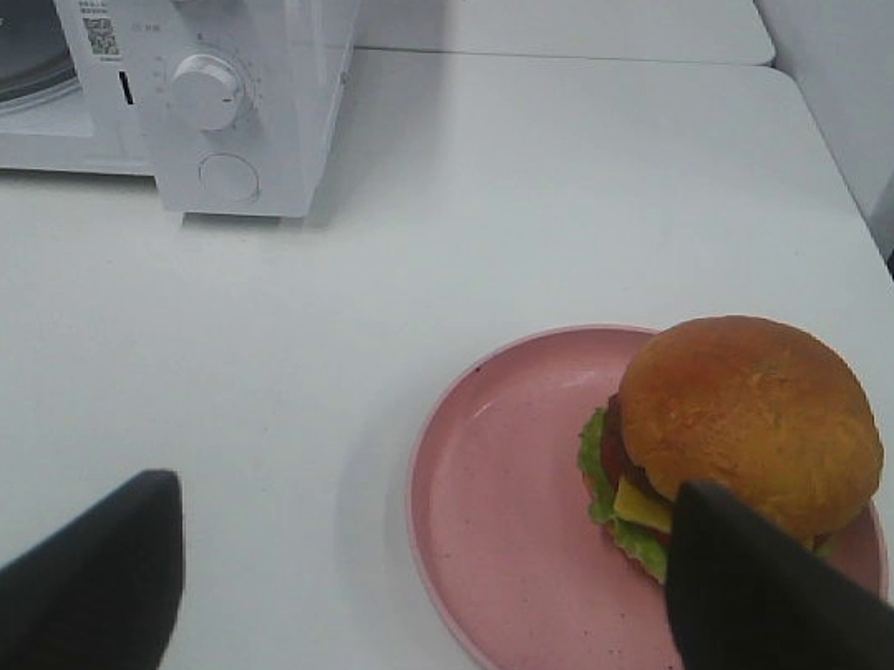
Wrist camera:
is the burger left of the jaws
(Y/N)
N
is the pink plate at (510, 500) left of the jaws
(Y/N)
N
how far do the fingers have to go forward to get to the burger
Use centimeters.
17.1 cm
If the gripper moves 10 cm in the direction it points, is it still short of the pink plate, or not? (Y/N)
Y
